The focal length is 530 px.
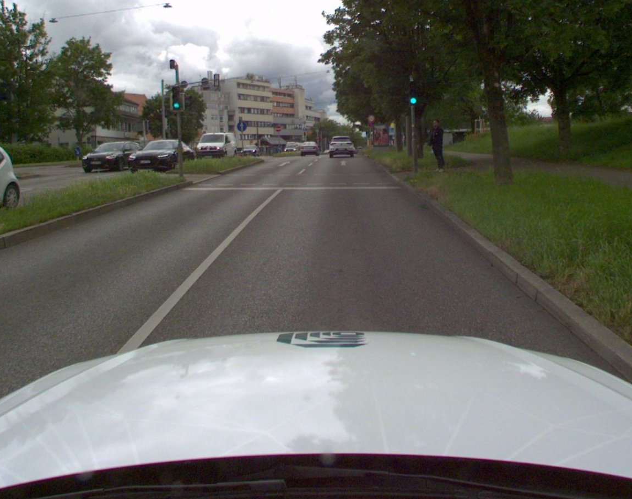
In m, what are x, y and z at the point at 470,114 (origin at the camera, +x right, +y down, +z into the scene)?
(14.01, -11.95, 46.86)

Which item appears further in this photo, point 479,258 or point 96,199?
point 96,199

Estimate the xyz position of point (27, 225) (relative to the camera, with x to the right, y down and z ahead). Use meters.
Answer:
(-4.40, -0.38, 8.24)

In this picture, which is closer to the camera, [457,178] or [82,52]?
[457,178]

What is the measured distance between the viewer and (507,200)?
337 inches

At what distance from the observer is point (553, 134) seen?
25503mm

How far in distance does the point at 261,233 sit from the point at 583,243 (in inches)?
175

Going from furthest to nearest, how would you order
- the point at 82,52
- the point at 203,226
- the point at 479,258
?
the point at 82,52
the point at 203,226
the point at 479,258

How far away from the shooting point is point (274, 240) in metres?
7.75

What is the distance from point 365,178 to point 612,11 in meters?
8.98

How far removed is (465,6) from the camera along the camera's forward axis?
10854mm

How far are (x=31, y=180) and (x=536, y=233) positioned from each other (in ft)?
35.4

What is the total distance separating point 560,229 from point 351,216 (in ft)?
13.8

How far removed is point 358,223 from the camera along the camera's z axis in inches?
357

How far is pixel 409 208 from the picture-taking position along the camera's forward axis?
34.4ft

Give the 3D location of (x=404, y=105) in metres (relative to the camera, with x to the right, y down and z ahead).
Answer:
(3.84, -6.07, 22.31)

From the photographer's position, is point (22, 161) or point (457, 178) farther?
point (457, 178)

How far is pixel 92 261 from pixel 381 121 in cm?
4378

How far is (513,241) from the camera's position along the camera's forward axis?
6.36m

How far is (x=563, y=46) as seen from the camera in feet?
44.9

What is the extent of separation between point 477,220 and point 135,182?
9687 millimetres

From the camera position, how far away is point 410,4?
1192 cm

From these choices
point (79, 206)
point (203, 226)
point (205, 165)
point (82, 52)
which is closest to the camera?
point (203, 226)
